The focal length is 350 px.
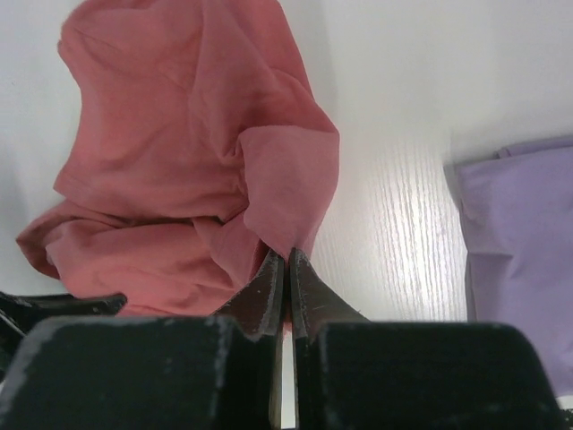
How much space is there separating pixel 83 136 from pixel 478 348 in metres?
0.38

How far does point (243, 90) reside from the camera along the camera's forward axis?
0.930ft

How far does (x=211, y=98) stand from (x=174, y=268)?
155mm

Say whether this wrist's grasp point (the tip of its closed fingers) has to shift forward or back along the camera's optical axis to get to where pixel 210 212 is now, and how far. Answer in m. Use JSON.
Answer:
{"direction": "forward", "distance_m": 0.169}

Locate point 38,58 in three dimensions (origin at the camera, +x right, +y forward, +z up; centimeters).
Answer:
(-26.6, 37.0, 16.3)

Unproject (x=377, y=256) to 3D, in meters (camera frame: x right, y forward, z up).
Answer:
(0.088, 0.340, -0.044)

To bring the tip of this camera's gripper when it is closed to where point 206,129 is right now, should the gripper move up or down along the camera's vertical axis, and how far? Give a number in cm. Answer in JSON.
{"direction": "up", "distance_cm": 8.9}

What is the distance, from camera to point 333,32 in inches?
12.90

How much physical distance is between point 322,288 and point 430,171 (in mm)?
267

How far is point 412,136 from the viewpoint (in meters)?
0.33

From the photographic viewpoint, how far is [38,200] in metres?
0.38

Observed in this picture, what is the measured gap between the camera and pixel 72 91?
36.6 cm

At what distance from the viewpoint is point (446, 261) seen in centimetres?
33.3

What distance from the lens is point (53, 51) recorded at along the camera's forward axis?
0.37 metres

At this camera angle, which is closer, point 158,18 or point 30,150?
point 158,18

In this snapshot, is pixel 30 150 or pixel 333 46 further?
pixel 30 150

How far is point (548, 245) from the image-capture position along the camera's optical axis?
28.9cm

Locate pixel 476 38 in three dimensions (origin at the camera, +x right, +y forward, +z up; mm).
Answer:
(173, 314, 157)

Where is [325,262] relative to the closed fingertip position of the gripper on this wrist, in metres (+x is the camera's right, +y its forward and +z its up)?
(0.039, 0.198, -0.033)

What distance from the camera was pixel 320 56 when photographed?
33.1 cm

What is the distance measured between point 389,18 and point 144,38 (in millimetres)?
220

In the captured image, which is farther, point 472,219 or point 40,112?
point 40,112

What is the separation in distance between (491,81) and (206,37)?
0.835ft

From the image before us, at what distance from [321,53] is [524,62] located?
18.4 cm

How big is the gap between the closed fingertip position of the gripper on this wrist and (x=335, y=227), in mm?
198
